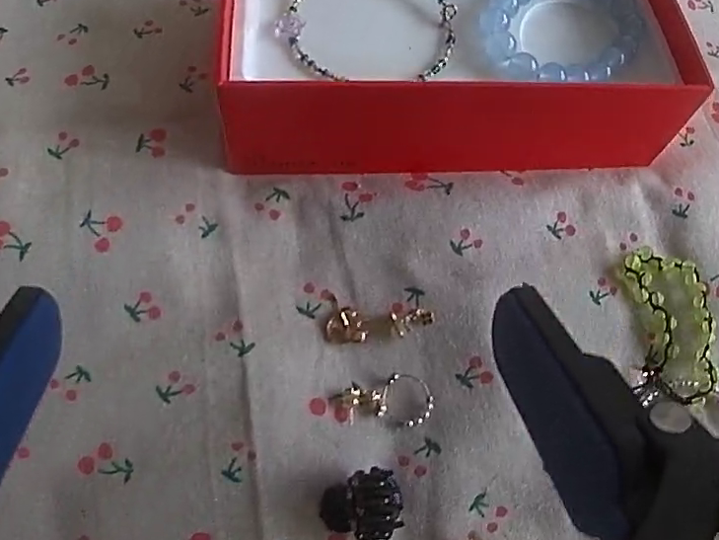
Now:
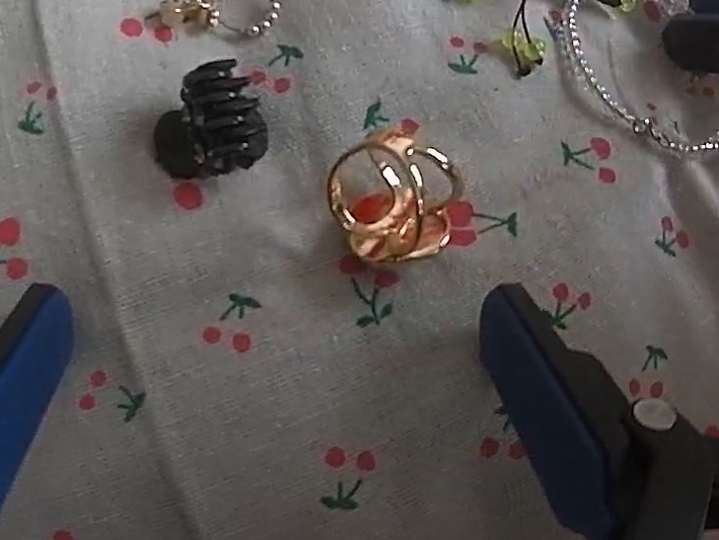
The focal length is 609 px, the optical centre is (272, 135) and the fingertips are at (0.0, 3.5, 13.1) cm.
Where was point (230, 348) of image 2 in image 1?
out of view
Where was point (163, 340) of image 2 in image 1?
out of view
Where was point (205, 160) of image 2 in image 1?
[356, 530]
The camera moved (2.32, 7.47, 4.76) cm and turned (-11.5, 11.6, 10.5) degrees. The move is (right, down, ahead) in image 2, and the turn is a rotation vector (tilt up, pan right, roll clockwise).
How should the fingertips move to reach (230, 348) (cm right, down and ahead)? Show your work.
In image 1: out of view, so can't triangulate
Estimated depth ≈ 11.5 cm
Right of the camera ≈ -0.8 cm
Down from the camera ≈ 4.2 cm
Offset = (right, down, depth) − fingertips = (-0.8, 4.2, 11.5) − (0.0, 3.5, 13.1) = (-0.8, 0.7, -1.6) cm
Between the fingers? yes
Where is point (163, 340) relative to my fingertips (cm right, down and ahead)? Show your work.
In image 1: out of view, so can't triangulate
Estimated depth ≈ 11.5 cm
Right of the camera ≈ -2.2 cm
Down from the camera ≈ 4.1 cm
Offset = (right, down, depth) − fingertips = (-2.2, 4.1, 11.5) − (0.0, 3.5, 13.1) = (-2.2, 0.6, -1.6) cm
Between the fingers? maybe
